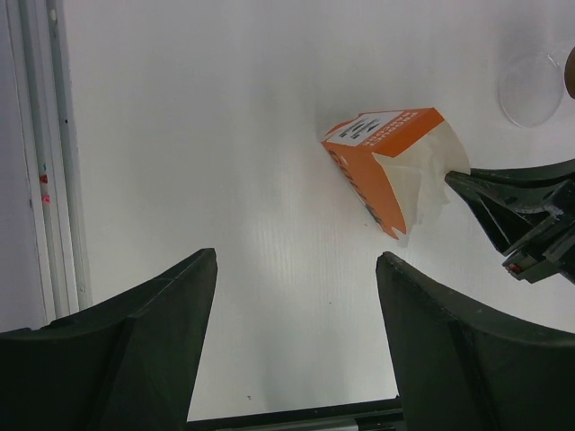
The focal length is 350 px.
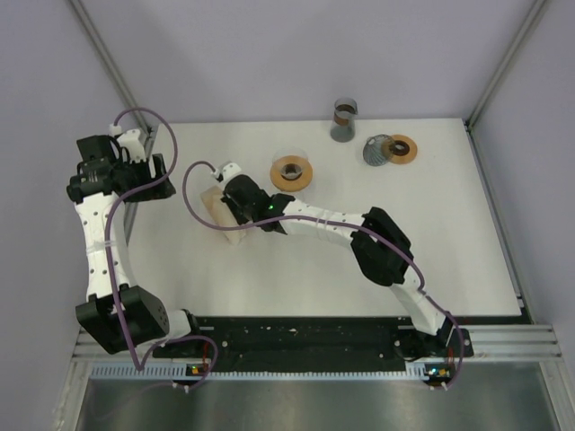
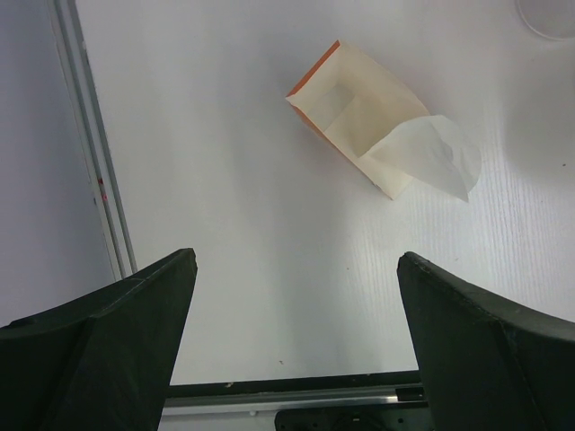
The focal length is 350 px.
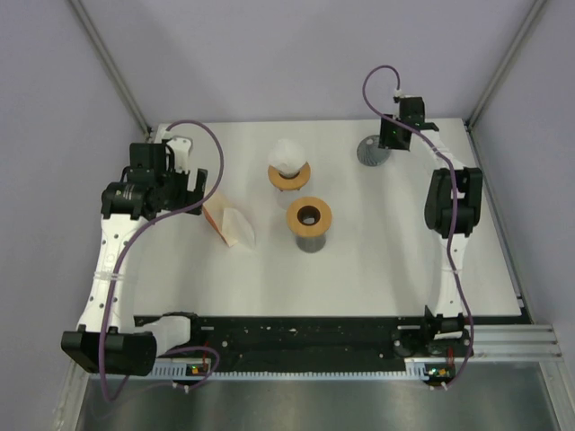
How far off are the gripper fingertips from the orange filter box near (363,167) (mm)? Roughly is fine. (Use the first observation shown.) 154mm
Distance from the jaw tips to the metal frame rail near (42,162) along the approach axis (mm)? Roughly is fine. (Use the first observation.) 188mm
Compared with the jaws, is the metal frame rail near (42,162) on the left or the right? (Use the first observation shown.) Left
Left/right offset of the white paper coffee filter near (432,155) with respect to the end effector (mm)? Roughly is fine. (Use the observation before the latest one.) Right: 110mm
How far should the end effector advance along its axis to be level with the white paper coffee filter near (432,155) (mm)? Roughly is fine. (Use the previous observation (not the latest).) 138mm
